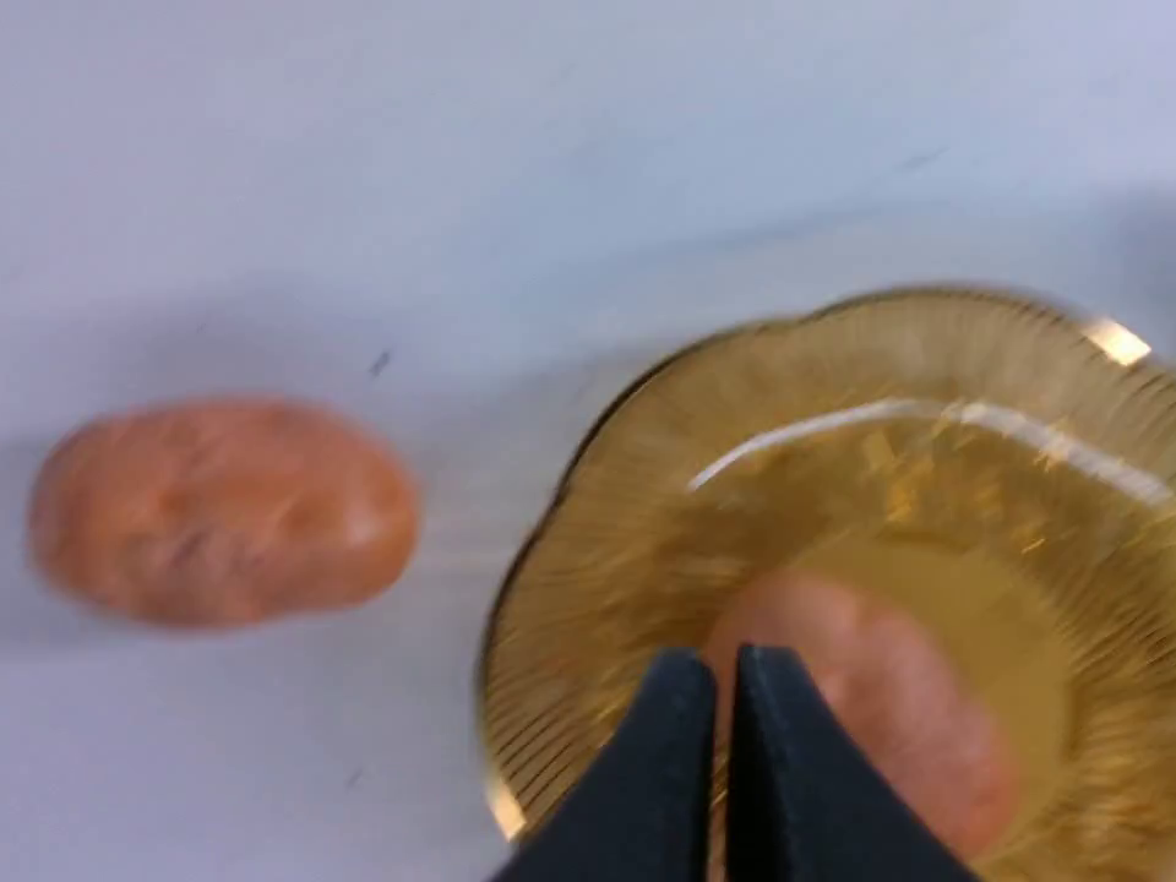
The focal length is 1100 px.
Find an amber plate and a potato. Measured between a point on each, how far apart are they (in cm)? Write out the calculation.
Amber plate: at (937, 442), depth ≈ 32.1 cm
Potato: at (224, 516), depth ≈ 26.2 cm
Gap in the image plane ≈ 18.2 cm
Depth gap = 32.1 − 26.2 = 5.9 cm
Total distance = √(gap in the image plane² + depth gap²) = √(18.2² + 5.9²) = 19.1 cm
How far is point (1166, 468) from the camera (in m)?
0.324
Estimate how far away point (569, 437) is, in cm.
32.9
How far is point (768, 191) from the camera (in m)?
0.340
